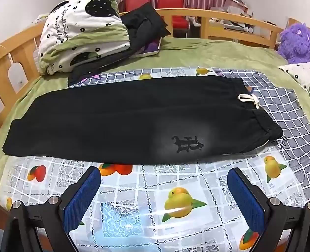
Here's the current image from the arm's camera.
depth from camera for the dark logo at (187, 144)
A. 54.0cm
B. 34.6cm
B
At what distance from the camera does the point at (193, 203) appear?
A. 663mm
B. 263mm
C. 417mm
B
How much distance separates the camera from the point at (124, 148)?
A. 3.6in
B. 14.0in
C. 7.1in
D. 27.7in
B
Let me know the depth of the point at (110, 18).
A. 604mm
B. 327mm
A
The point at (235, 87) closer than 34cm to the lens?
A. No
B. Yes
A
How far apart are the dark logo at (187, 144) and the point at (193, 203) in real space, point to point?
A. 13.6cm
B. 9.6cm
A
